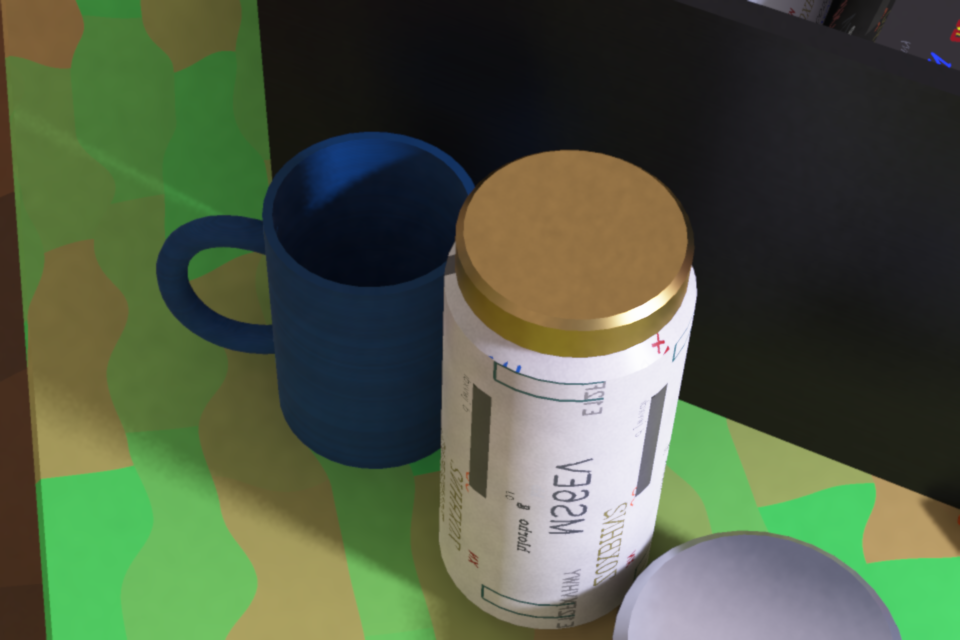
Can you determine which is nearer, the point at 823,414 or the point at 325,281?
the point at 325,281

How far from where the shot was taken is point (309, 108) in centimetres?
61.8

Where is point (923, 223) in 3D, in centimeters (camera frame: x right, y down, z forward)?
(12.4, -2.7, 53.3)

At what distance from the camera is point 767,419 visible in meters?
0.629

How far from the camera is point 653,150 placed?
1.839ft

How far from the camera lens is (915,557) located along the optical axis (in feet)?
1.989

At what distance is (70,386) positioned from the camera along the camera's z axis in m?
0.639

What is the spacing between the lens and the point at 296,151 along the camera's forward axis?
25.09 inches

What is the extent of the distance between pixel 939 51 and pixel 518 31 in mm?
131

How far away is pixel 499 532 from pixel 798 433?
0.131 meters

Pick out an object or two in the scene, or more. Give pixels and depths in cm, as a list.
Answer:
- mug [330, 331]: 56.8 cm

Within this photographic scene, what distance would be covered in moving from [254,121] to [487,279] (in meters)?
0.265

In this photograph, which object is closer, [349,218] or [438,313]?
[438,313]

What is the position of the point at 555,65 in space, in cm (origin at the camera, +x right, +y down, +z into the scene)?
(2.2, -7.4, 55.3)

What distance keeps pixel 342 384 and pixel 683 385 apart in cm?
12.0

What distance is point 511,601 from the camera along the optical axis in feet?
1.873

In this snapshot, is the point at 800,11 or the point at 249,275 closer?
the point at 800,11

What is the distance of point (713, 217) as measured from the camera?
570 millimetres
